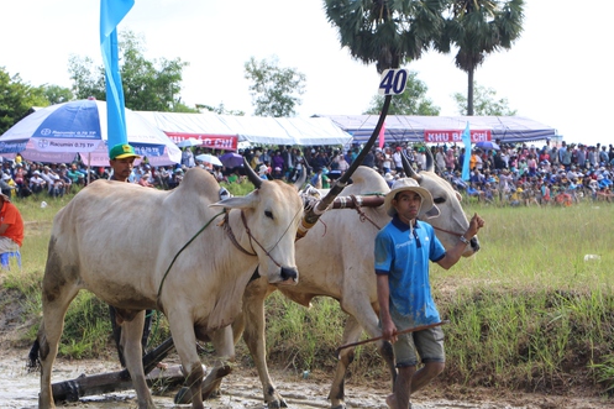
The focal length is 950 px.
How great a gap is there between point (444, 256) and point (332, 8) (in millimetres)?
30877

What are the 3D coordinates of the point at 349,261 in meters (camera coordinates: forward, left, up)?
(6.73, -0.30, -0.40)

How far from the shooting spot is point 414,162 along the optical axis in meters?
27.6

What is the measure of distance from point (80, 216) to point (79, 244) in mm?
221

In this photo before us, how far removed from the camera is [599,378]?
6951 millimetres

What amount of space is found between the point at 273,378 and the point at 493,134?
1191 inches

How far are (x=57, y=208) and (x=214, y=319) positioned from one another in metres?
17.8

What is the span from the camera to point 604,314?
23.9 ft

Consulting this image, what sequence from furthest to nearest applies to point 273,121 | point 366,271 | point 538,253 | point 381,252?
point 273,121, point 538,253, point 366,271, point 381,252

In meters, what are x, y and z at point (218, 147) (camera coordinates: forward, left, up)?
(30.50, 2.84, 1.82)

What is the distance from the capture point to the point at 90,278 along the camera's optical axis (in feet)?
21.3

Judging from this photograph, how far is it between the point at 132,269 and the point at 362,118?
33015mm

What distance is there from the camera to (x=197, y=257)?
5924 millimetres

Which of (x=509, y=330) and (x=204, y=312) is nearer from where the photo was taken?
(x=204, y=312)

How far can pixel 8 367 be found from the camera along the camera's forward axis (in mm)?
8815

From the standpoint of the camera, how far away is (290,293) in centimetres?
735

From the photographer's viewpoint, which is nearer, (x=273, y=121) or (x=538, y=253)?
(x=538, y=253)

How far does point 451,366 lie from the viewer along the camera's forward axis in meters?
7.55

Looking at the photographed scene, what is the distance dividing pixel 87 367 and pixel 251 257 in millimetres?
3496

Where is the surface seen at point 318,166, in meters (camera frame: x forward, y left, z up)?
(29.99, -0.35, 1.21)

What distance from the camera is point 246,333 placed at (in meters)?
7.31

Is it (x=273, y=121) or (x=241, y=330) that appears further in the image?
(x=273, y=121)

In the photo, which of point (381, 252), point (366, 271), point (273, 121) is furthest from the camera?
point (273, 121)
